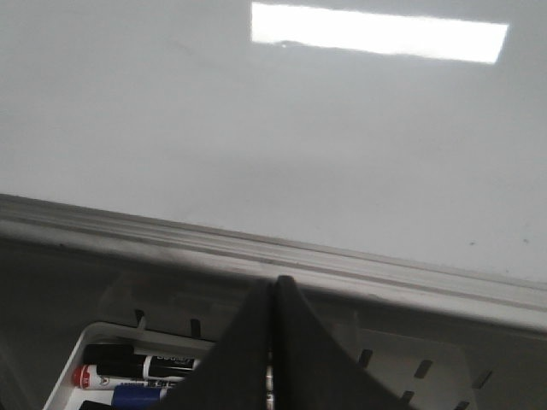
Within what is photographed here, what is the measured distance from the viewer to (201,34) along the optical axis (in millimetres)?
203

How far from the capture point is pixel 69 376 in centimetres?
28.4

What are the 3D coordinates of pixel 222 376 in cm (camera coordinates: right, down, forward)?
(-0.9, 3.0, 7.0)

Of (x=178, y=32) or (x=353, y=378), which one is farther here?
(x=178, y=32)

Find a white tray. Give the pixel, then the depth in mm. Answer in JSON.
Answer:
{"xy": [95, 350], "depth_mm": 304}

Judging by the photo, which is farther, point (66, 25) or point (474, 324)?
point (66, 25)

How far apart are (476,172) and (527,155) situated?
0.075ft

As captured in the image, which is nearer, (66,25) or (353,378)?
(353,378)

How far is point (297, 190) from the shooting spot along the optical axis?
0.634 ft

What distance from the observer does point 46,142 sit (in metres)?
0.206

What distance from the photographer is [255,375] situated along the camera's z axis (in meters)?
0.070

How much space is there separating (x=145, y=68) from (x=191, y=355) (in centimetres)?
20.0

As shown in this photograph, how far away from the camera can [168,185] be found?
19.9 centimetres

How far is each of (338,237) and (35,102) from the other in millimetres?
162

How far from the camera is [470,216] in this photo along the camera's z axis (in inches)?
7.31

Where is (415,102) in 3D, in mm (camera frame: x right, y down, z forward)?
(63, -43, 192)

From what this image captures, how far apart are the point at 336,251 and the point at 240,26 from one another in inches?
4.54

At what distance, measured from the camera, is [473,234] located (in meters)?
0.185
